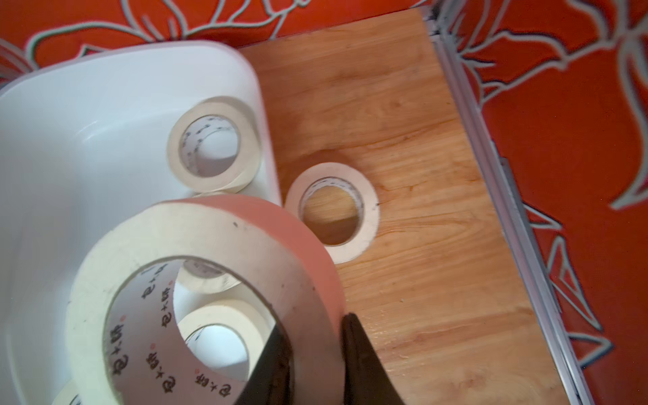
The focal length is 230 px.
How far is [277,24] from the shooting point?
15.01 inches

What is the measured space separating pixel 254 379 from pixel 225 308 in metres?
0.21

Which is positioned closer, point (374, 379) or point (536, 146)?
point (374, 379)

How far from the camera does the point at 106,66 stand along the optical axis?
0.30 metres

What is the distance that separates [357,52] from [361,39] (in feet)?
0.08

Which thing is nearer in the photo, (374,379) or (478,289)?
(374,379)

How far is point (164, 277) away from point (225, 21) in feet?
1.32

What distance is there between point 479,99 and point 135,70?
0.53 metres

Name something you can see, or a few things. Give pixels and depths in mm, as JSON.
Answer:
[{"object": "sixth roll", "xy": [368, 214], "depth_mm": 275}]

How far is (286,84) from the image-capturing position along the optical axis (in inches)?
13.95

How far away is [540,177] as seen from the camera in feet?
1.04

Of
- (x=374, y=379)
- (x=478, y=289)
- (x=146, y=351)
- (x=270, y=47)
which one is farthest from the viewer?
(x=270, y=47)

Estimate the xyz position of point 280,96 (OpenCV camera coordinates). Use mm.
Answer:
(-56, -147, 350)

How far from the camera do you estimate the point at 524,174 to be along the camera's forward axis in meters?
0.34

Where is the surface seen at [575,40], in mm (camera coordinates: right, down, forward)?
(280, -160, 246)

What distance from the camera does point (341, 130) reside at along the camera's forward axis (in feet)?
1.10

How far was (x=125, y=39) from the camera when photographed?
351mm

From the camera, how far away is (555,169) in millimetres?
296
